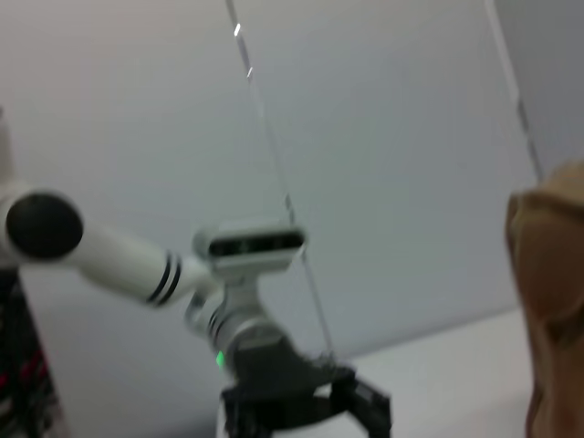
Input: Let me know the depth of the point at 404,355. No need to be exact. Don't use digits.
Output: eight hundred fifty-two millimetres
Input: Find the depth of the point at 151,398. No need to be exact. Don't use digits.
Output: eight hundred sixty-one millimetres
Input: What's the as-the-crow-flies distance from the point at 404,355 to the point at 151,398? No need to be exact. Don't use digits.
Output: three hundred ninety-seven millimetres
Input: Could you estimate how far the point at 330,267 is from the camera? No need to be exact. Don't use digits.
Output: eight hundred eighty-five millimetres
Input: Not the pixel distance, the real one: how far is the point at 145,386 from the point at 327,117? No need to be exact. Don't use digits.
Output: five hundred eight millimetres
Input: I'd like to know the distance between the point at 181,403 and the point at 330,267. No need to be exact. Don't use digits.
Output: three hundred fifteen millimetres
